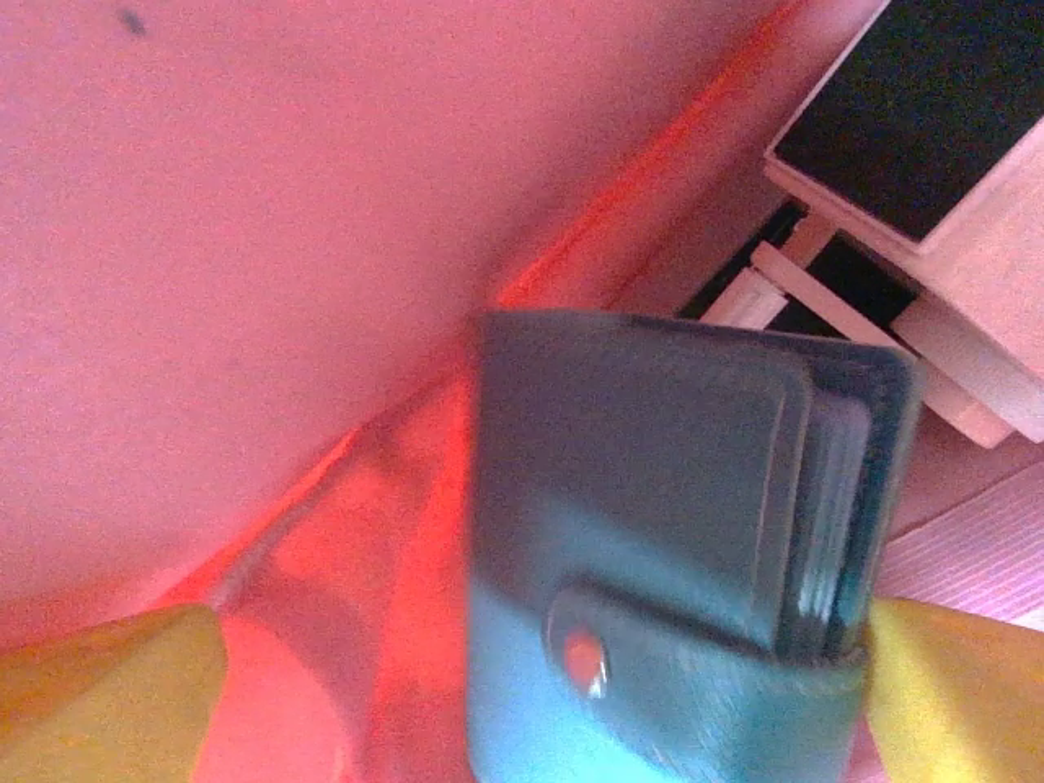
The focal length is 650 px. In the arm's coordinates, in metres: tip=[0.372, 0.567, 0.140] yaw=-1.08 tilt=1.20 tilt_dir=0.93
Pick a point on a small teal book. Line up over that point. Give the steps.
Small teal book: at (685, 506)
Going straight down, the gripper lands at: (541, 637)
Offset right in the image ≈ 0.030 m
Offset up in the image ≈ 0.010 m
Image right, in the arm's axes = (cos(yaw), sin(yaw)) = (cos(-1.08), sin(-1.08)) = (0.471, -0.882)
Image up, in the arm's axes = (-sin(yaw), cos(yaw)) = (0.882, 0.471)
Move = offset right × image right + offset up × image up = 0.030 × (0.471, -0.882) + 0.010 × (0.882, 0.471) = (0.023, -0.022) m
Target = tip + move = (0.372, 0.567) + (0.023, -0.022) = (0.395, 0.545) m
Distance to move = √(0.023² + (-0.022)²) = 0.032 m
Lined up before the move (within 0.02 m)? 0.032 ≥ 0.02, so no
